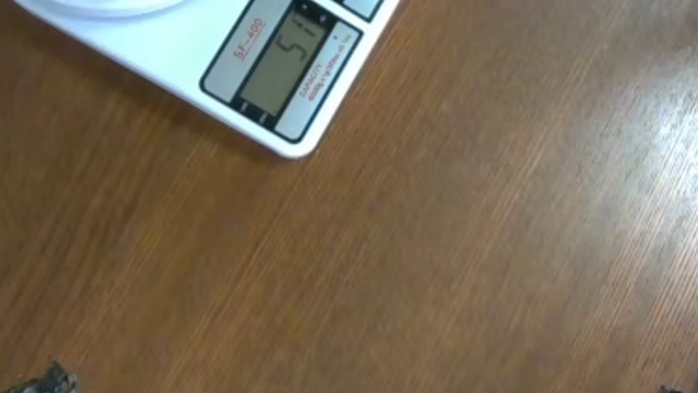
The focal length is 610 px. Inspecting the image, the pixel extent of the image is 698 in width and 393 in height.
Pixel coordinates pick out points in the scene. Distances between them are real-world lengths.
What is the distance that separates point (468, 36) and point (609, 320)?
0.553ft

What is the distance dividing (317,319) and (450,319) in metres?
0.067

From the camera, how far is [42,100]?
31.0 cm

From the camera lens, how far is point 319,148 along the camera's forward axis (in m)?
0.315

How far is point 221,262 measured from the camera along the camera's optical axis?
0.304 m

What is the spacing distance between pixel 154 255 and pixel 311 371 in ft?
0.316

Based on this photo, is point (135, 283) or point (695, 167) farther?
point (695, 167)

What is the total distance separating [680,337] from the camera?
1.029 feet

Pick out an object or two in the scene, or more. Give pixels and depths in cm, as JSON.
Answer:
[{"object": "scale", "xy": [302, 43], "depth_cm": 30.3}]

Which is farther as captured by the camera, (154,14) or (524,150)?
(524,150)

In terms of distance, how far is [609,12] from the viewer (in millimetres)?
336

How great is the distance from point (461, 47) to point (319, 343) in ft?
0.566

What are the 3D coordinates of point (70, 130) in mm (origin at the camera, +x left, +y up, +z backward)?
(140, 33, -309)

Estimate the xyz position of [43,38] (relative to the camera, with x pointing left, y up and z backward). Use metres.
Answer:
(0.155, 0.081, -0.314)

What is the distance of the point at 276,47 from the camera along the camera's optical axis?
301mm

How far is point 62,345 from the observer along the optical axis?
11.57 inches

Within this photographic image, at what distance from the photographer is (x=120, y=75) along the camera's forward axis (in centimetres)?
31.4
